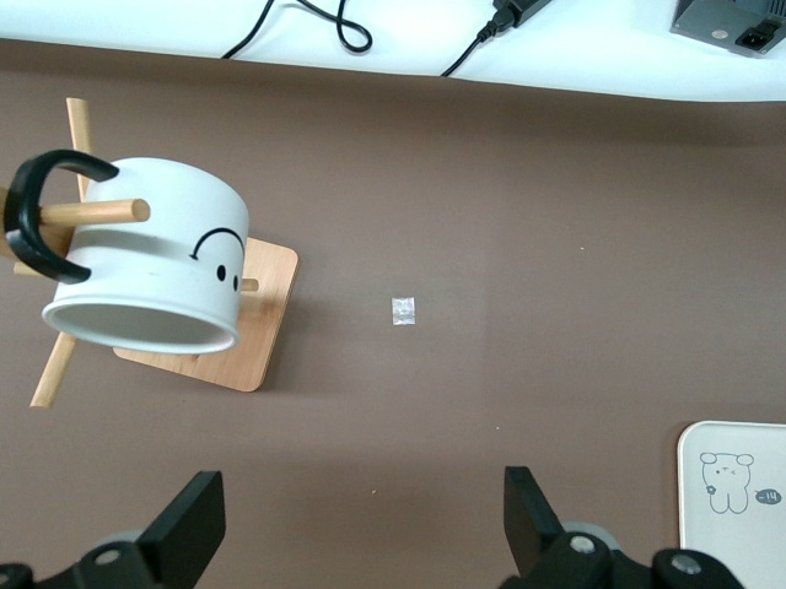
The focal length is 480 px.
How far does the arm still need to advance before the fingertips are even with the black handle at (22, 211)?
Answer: 4.5 cm
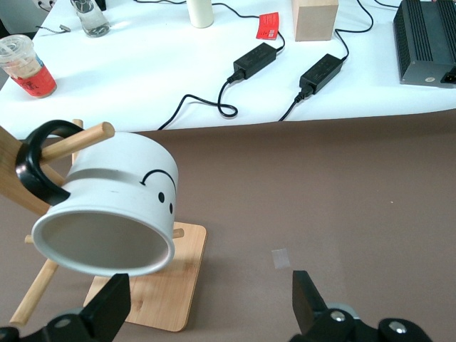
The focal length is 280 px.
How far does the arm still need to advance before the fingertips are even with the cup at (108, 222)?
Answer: 5.9 cm
